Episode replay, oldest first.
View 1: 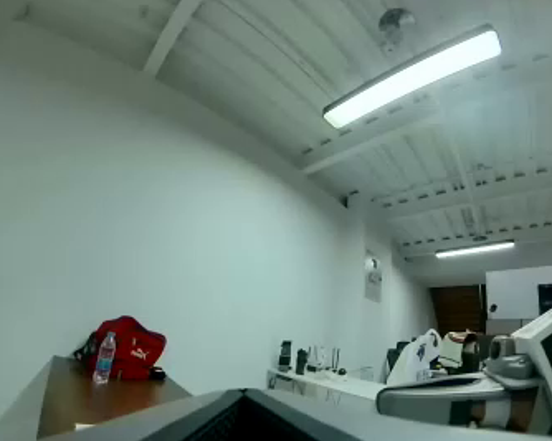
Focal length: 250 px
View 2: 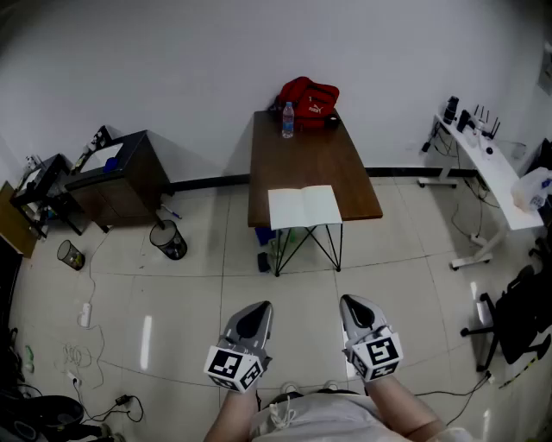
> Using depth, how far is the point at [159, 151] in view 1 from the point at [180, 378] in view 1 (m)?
~1.48 m.
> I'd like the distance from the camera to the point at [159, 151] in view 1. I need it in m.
~1.54 m.
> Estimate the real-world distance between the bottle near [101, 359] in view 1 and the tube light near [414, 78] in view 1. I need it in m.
~2.14 m.
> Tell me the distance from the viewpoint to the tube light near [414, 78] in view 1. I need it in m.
~1.37 m.
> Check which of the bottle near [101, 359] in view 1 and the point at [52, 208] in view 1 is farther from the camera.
The point at [52, 208] in view 1.
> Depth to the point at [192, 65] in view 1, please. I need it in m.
~1.75 m.
